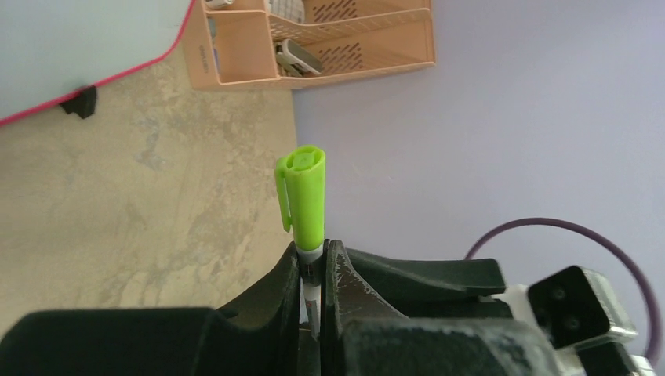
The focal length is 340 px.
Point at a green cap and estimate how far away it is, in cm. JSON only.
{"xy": [301, 166], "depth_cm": 9.8}
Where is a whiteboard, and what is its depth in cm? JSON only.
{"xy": [74, 42], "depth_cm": 22.8}
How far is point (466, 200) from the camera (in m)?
0.645
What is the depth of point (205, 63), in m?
0.406
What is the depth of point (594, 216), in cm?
57.4
